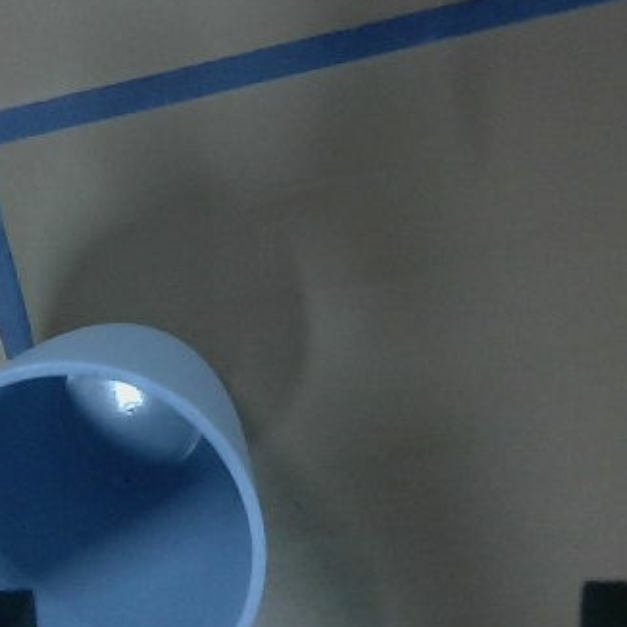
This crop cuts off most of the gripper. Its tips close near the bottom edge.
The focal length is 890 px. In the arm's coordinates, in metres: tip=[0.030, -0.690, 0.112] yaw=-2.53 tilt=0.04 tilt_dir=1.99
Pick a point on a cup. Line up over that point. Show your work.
Cup: at (74, 535)
Going straight down, the gripper lands at: (277, 422)
Offset right in the picture: about -0.057 m
Offset up in the picture: about -0.020 m
Picture right, in the arm's axes = (cos(yaw), sin(yaw)) = (cos(-2.53), sin(-2.53)) = (-0.819, -0.574)
Picture up, in the arm's axes = (-sin(yaw), cos(yaw)) = (0.574, -0.819)
Move = offset right * picture right + offset up * picture up = -0.057 * (-0.819, -0.574) + (-0.020) * (0.574, -0.819) = (0.035, 0.049) m
Goal = tip + move = (0.030, -0.690) + (0.035, 0.049) = (0.065, -0.641) m
Length of the move = sqrt(0.035^2 + 0.049^2) = 0.060 m
Lined up before moving (within 0.02 m)? 0.060 >= 0.02, so no
